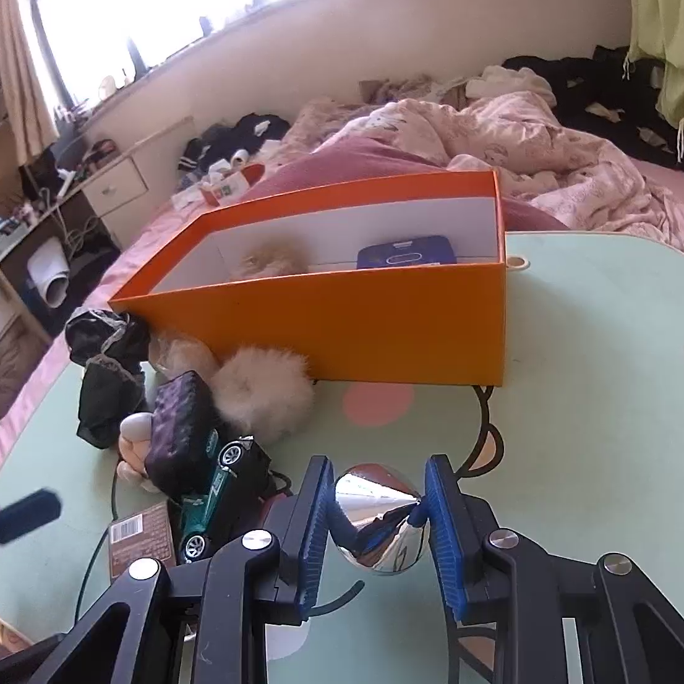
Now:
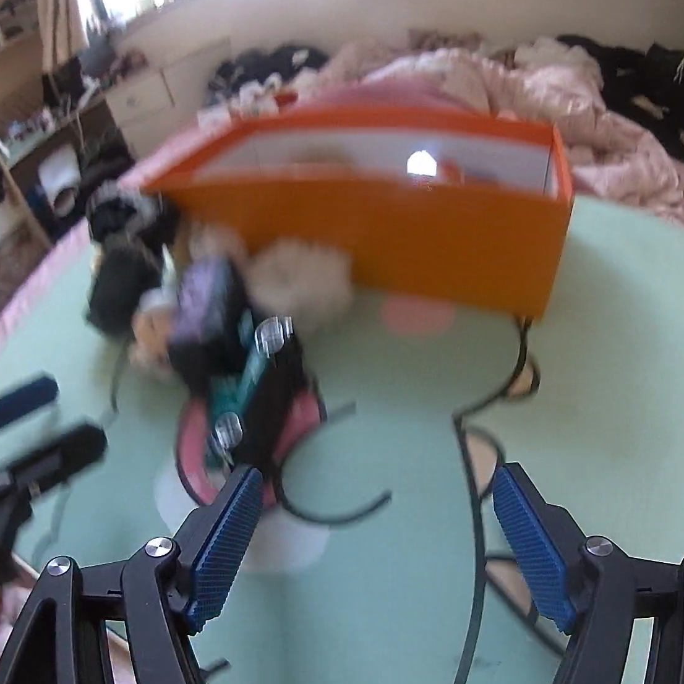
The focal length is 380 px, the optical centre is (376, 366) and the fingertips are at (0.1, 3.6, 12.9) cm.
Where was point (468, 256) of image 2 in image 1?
[415, 337]
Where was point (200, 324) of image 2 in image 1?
[169, 448]
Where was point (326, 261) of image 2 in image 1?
[281, 366]
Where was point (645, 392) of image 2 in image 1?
[619, 435]
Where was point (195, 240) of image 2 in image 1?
[164, 353]
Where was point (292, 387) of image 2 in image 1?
[259, 496]
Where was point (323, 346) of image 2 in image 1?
[290, 447]
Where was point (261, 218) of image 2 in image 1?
[222, 324]
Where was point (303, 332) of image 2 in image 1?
[267, 440]
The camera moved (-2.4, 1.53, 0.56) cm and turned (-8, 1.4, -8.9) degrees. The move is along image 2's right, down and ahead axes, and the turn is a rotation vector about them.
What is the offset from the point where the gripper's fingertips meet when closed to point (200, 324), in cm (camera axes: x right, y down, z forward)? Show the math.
In image 1: (169, 448)
Lens distortion: too large to triangulate
Depth by eye: about 13.4 cm
Right of the camera: about -6.8 cm
Down from the camera: about -1.6 cm
From the fingertips = (right, down, depth) - fingertips = (-6.8, -1.6, 13.4) - (0.1, 3.6, 12.9) = (-6.9, -5.2, 0.5) cm
Would closing now pinch that exact spot? no
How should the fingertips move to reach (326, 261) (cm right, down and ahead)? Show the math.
In image 1: (281, 366)
Lens distortion: small
With the camera's turn undone = (281, 366) rotated by (8, -1.4, 8.9) degrees = (275, 297)
Parallax in x = 275 - 326 = -51 px
Pixels from centre = 275 - 376 = -101 px
Depth = (focal length * move right - pixels from centre * move ahead) / parallax = (380 * (-2.4) - (-101) * 0.56) / (-51) = (-912 - (-56.56)) / (-51) = -855.44 / (-51) = 16.8 cm
Right of the camera: about -2.3 cm
Down from the camera: about -4.8 cm
From the fingertips = (right, down, depth) - fingertips = (-2.3, -4.8, 16.8) - (0.1, 3.6, 12.9) = (-2.4, -8.4, 3.9) cm
Would closing now pinch that exact spot? no
